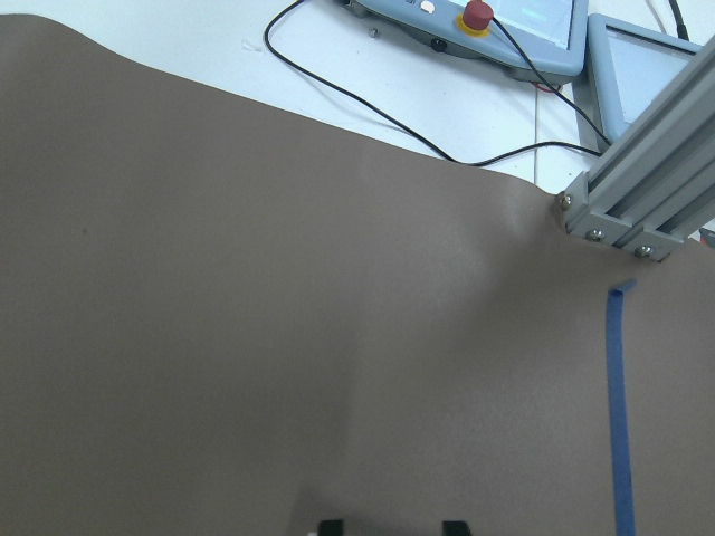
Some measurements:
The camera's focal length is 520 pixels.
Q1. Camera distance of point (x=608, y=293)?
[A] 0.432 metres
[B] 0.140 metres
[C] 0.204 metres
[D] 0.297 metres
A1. [D]

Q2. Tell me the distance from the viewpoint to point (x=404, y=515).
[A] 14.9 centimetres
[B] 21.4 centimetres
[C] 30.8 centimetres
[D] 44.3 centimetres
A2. [B]

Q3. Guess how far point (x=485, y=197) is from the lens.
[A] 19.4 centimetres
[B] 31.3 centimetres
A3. [B]

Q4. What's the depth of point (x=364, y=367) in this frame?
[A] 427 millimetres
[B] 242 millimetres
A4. [B]

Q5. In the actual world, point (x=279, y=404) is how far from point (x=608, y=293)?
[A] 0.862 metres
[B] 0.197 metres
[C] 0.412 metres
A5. [B]

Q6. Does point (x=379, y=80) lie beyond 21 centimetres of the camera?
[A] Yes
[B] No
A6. [A]

